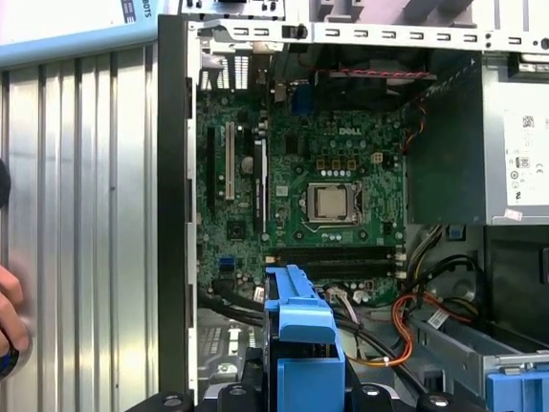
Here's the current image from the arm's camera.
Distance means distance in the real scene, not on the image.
distance from the spot at 81,328 to the spot at 328,89 is roughly 37.3 cm
distance from the spot at 82,187 to the spot at 547,67 is roughly 47.1 cm
distance from the spot at 309,385 to the spot at 121,301 is roughly 37.4 cm
The spot at 81,328 has a depth from the camera of 42.8 cm.
Of the spot at 328,89 and the spot at 309,385, the one farther from the camera is the spot at 328,89.
The picture puts the spot at 376,41 at a depth of 28.8 cm.
